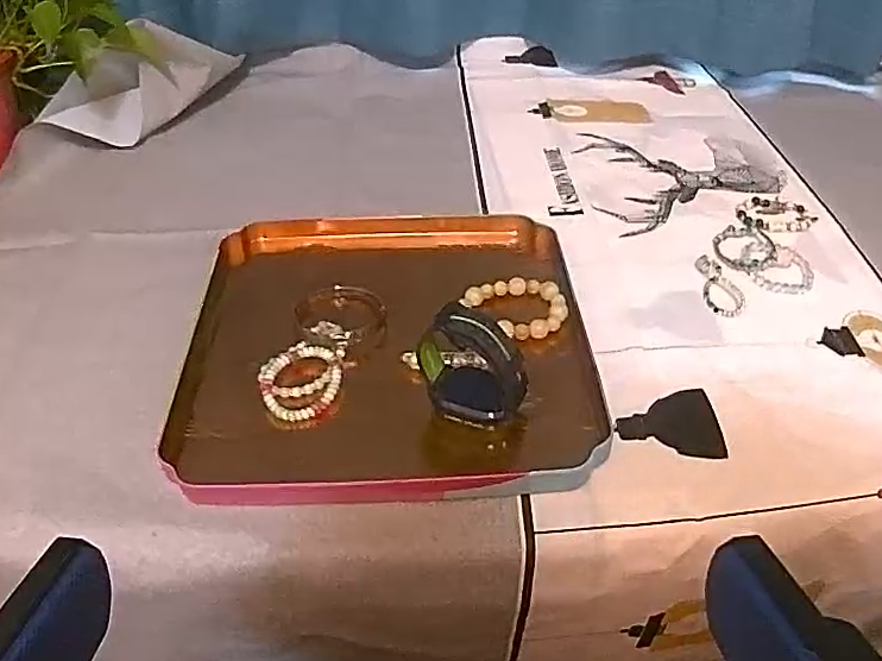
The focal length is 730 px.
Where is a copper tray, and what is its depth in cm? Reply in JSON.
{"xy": [383, 444], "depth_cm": 41.0}
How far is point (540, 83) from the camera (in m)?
0.812
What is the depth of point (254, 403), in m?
0.439
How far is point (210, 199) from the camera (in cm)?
63.4
